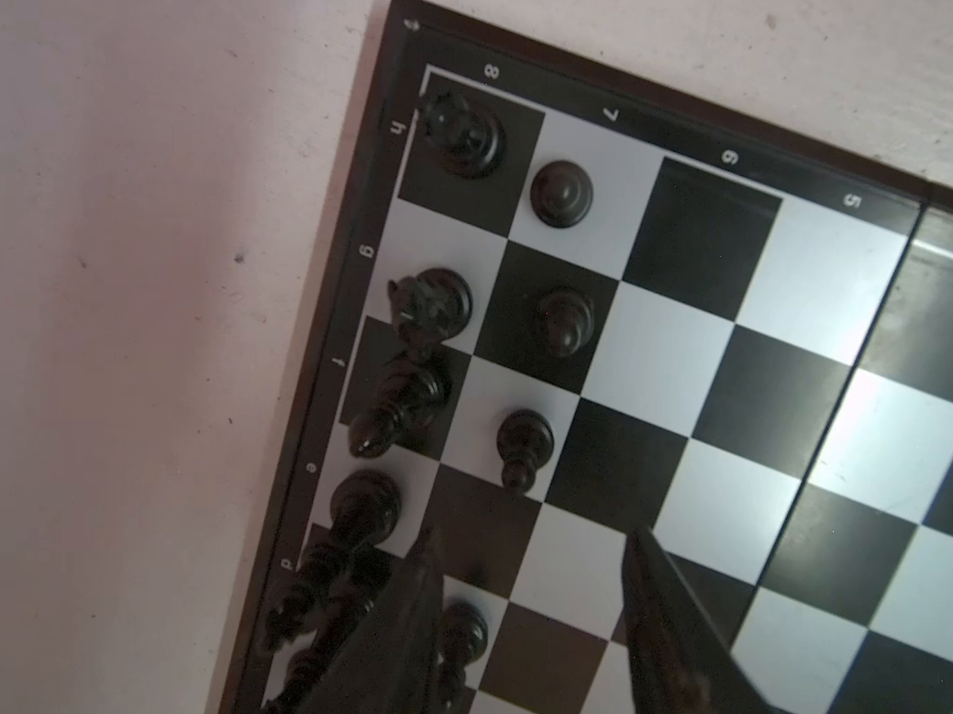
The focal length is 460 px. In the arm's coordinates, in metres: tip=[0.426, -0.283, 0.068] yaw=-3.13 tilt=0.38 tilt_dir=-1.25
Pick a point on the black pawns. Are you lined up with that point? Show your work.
Black pawns: at (524, 447)
Going straight down, the gripper lands at: (538, 485)
Error right in the picture ≈ -0.004 m
Error up in the picture ≈ 0.009 m
Picture right, in the arm's axes = (cos(yaw), sin(yaw)) = (cos(-3.13), sin(-3.13)) = (-1.000, -0.012)
Picture up, in the arm's axes = (-sin(yaw), cos(yaw)) = (0.012, -1.000)
Move = error right × picture right + error up × picture up = -0.004 × (-1.000, -0.012) + 0.009 × (0.012, -1.000) = (0.004, -0.009) m
Target = tip + move = (0.426, -0.283) + (0.004, -0.009) = (0.430, -0.292) m
Length of the move = √(0.004² + (-0.009)²) = 0.010 m
Lined up (within 0.02 m)? 0.010 < 0.02, so yes
